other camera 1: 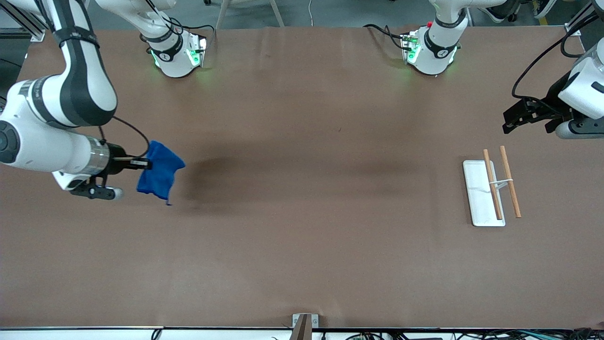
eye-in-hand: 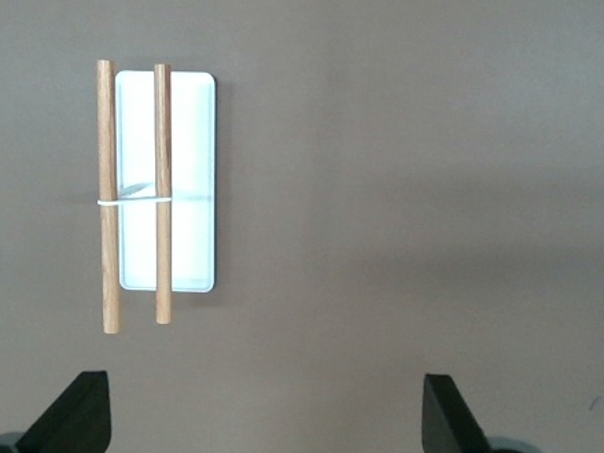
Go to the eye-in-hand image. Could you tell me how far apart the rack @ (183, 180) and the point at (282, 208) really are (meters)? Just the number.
0.113

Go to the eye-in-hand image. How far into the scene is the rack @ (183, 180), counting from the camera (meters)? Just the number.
0.583

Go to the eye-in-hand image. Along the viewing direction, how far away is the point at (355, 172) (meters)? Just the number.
0.590

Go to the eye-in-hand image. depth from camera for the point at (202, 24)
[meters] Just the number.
0.564

